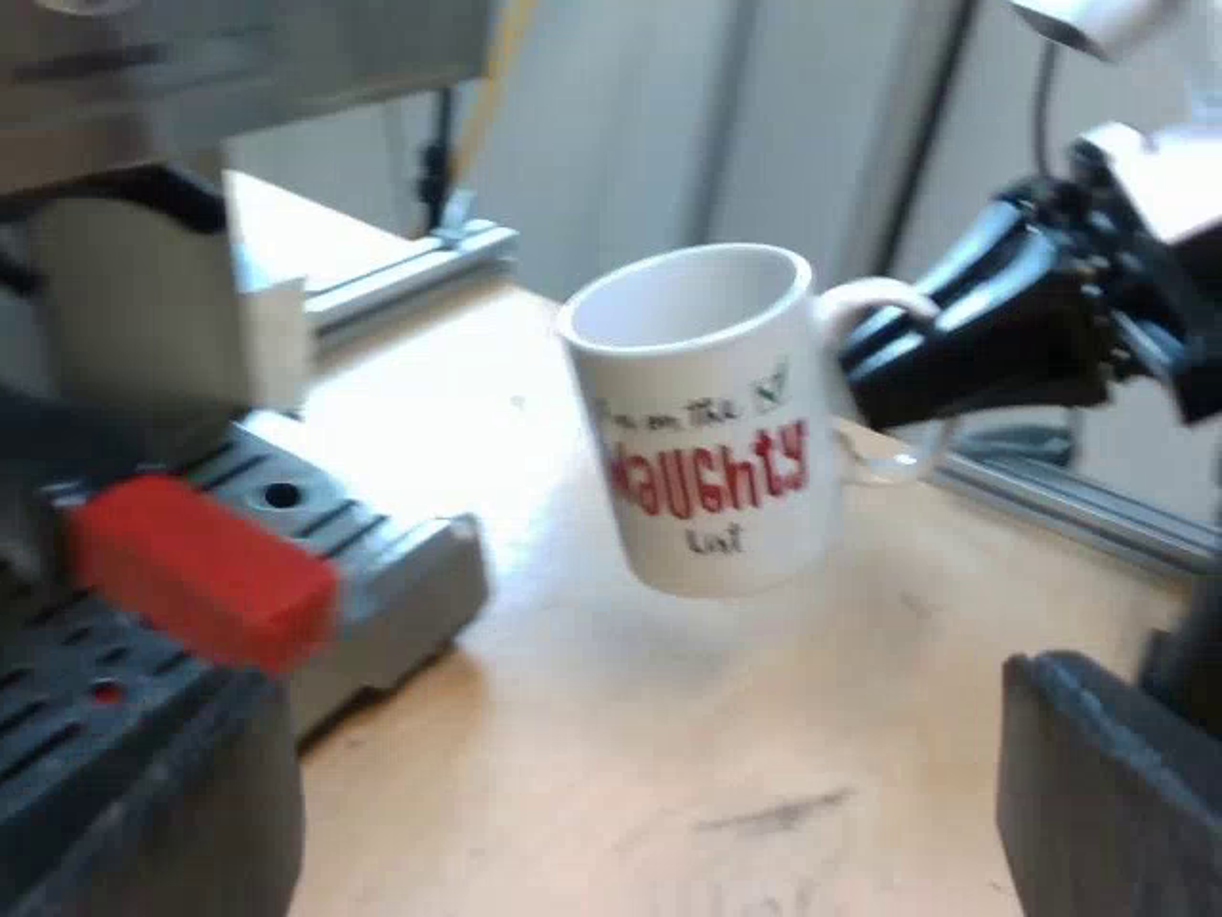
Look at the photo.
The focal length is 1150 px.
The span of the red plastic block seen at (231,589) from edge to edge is 2.3 centimeters.
